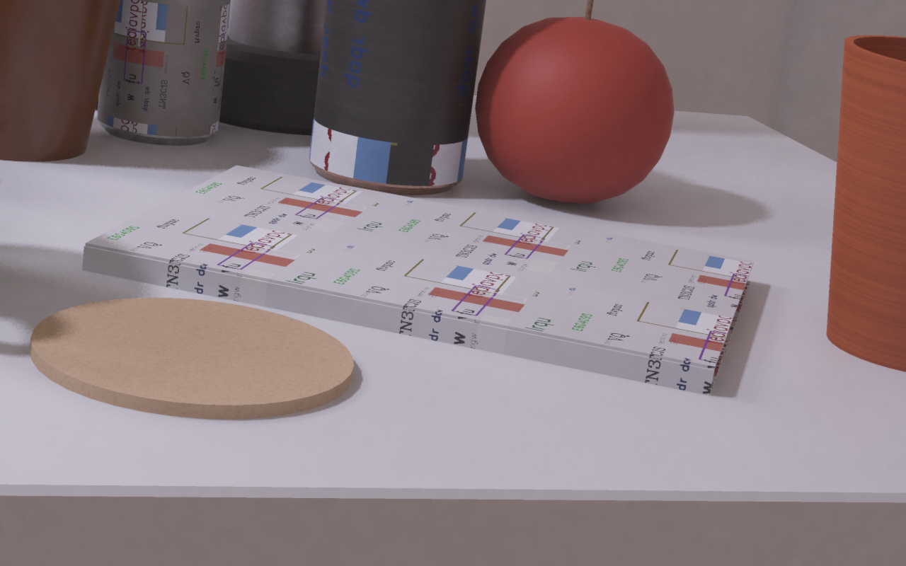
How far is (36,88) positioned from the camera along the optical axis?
720 millimetres

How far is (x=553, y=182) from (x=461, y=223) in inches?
3.16

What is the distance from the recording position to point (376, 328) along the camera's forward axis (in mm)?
582

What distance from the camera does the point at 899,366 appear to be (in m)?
0.611

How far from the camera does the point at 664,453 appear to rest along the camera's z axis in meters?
0.507

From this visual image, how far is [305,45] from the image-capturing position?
2.799ft

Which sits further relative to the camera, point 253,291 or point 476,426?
point 253,291

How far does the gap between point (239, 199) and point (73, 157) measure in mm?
103

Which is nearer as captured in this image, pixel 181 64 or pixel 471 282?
pixel 471 282

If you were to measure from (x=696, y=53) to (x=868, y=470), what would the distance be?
402.6cm

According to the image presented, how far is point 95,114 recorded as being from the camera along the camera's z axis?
2.730 feet

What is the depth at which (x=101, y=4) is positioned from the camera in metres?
0.726

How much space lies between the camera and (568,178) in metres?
0.754

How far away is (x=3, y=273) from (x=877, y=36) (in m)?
0.308

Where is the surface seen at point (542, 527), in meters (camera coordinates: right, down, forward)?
(0.023, 0.063, 0.472)

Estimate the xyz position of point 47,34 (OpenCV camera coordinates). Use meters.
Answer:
(-0.158, -0.097, 0.713)

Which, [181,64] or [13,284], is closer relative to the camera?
[13,284]
